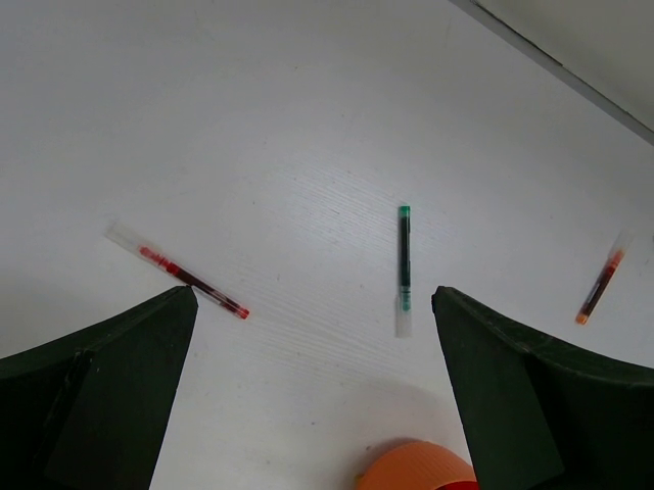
To find the dark pen located at column 404, row 264 in the image after spotting the red pen located at column 180, row 272, should I look right or left? right
If the dark pen located at column 404, row 264 were knocked directly away from the red pen located at column 180, row 272, would it slide toward the left or right edge of the picture? right
